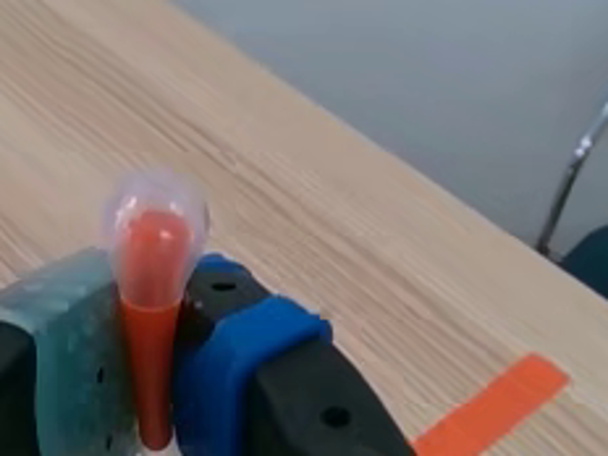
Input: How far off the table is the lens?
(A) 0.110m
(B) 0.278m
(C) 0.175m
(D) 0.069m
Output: (B)
